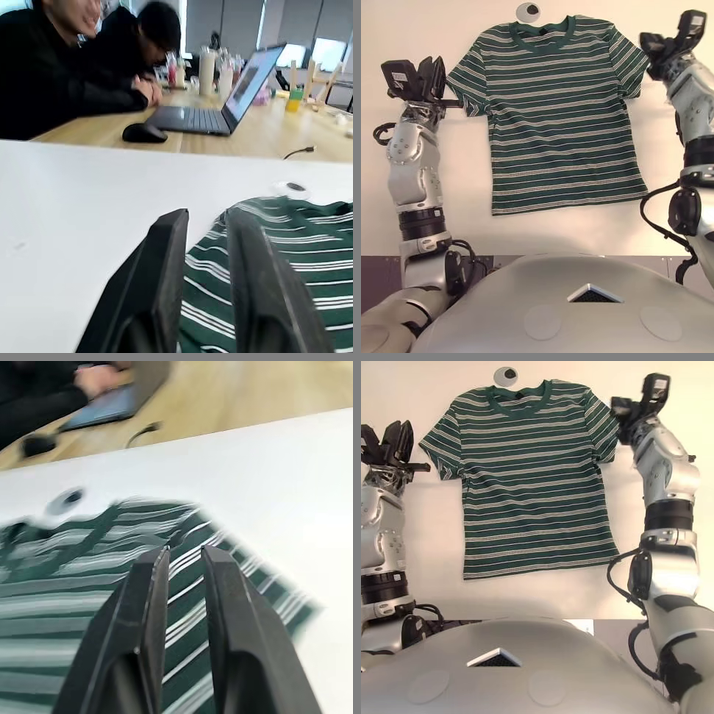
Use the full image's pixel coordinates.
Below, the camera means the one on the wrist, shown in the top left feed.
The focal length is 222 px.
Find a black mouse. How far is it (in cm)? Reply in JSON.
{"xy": [142, 133], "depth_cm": 45.9}
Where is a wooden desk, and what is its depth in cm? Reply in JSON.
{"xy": [342, 141], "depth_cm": 60.0}
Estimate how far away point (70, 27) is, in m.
0.707
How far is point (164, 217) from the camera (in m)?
0.083
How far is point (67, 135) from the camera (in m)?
0.470
